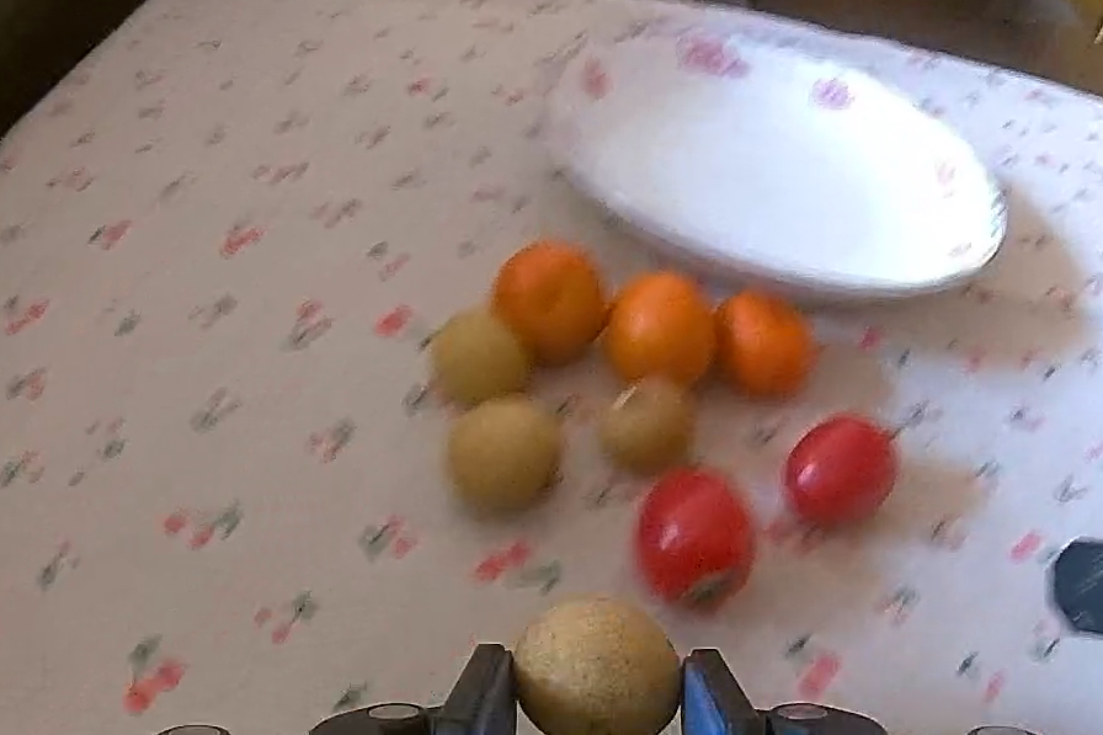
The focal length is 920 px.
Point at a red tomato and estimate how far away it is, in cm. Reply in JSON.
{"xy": [692, 536], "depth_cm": 21.2}
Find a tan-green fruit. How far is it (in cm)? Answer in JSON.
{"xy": [596, 669], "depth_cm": 14.2}
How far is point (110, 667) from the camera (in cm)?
18.4
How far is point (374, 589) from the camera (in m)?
0.21
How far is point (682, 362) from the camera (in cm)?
25.8
